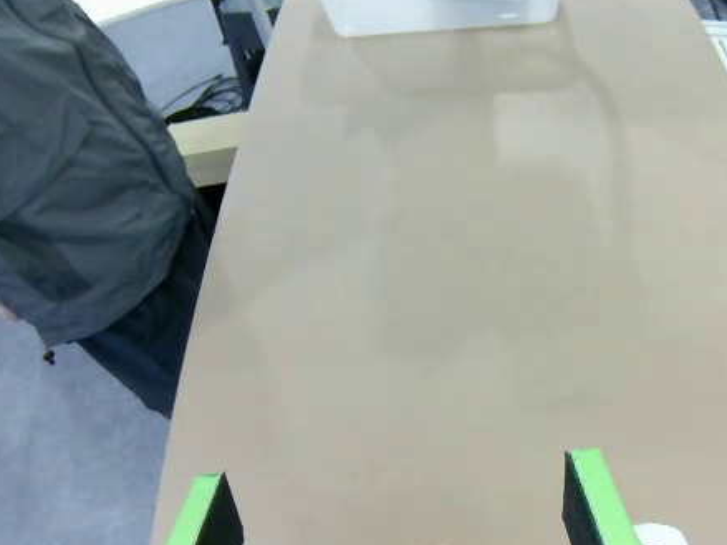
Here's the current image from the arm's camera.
Relative to the camera, point column 565, row 418 sits at a depth of 44.2 cm.
Measured from the camera, the closer of point column 625, row 386 and point column 163, row 98 is point column 625, row 386.
In this image, the depth of point column 416, row 303 is roughly 52.5 cm.
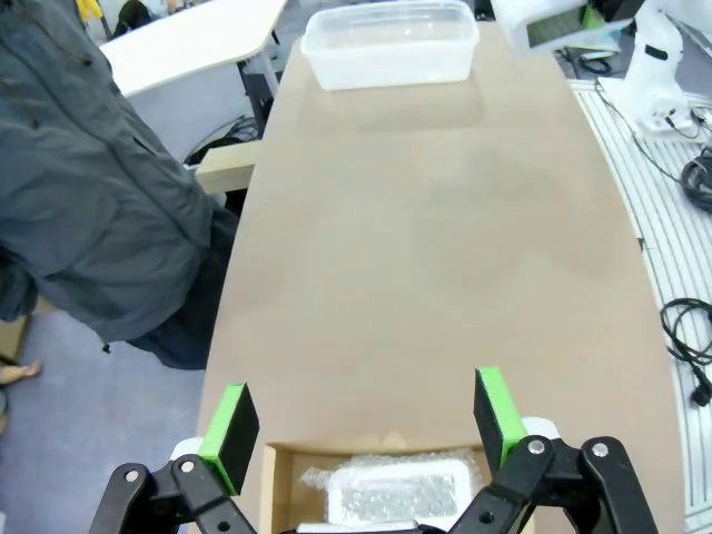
Relative to the camera, point column 502, row 361 sits at a depth of 44.1 cm.
Measured from the camera, the closer of point column 62, row 228 and point column 539, row 36 is point column 539, row 36.
In this image, the depth of point column 610, row 59 is roughly 208.8 cm.
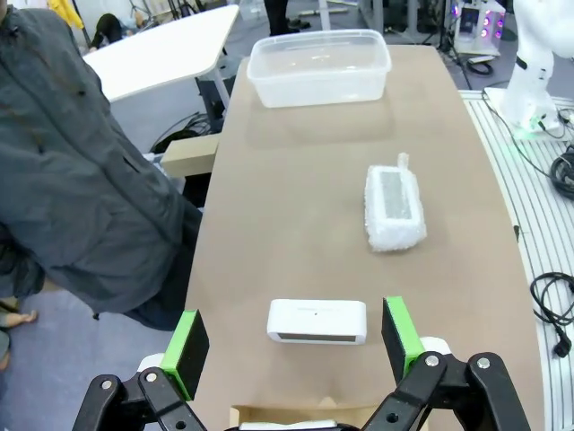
Relative to the camera, point column 355, row 214 sits at a depth of 57.7 cm.
Measured from the camera, the closer of point column 509, row 285 and point column 162, row 277 is point column 509, row 285.
In this image, the depth of point column 62, row 396 is roughly 134.1 cm.
